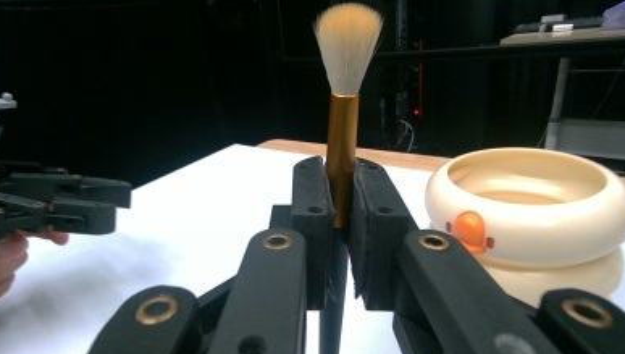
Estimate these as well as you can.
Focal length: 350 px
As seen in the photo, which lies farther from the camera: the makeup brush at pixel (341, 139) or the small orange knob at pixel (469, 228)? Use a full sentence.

Comparing the makeup brush at pixel (341, 139) with the small orange knob at pixel (469, 228), the object at greater depth is the small orange knob.

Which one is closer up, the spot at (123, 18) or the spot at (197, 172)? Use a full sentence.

Comparing the spot at (123, 18) with the spot at (197, 172), the nearer to the camera is the spot at (197, 172).

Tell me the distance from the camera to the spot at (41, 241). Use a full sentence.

The spot at (41, 241) has a depth from the camera of 41.4 cm.

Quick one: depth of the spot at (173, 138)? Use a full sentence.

The estimated depth of the spot at (173, 138) from the camera is 123.1 cm.

